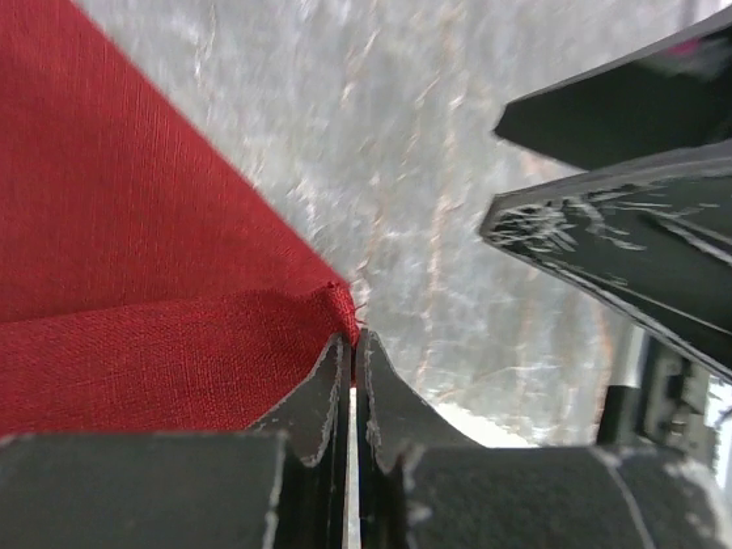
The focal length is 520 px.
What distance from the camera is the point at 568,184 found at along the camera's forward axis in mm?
118

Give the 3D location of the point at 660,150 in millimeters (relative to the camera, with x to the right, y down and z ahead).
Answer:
(100, -42, 174)

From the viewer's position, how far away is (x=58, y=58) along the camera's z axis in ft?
0.556

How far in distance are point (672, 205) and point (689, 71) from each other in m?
0.076

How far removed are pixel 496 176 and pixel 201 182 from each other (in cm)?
16.6

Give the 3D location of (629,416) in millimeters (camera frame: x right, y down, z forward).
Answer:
(168, 90, 326)

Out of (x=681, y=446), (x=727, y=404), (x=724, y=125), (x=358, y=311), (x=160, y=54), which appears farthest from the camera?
(x=727, y=404)

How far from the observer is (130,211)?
0.180 metres

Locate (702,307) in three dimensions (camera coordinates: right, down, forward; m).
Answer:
(0.081, 0.008, 0.123)

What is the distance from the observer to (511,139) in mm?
186

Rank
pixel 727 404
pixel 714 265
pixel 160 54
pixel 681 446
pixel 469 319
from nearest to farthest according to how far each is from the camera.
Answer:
pixel 714 265, pixel 160 54, pixel 469 319, pixel 681 446, pixel 727 404

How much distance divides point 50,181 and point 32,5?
0.189 feet

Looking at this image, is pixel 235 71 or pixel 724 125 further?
pixel 235 71

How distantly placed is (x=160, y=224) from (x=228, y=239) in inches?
0.98

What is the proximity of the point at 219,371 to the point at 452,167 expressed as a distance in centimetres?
16.0

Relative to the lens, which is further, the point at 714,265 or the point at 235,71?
the point at 235,71

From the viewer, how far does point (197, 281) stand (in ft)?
0.619

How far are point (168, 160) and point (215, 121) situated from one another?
3.0 centimetres

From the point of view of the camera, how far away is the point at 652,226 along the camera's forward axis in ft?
0.374

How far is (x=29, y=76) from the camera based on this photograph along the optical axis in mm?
165

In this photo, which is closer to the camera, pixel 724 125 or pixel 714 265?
pixel 714 265

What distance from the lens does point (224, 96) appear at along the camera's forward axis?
0.208 m

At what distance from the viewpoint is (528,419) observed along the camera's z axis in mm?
281
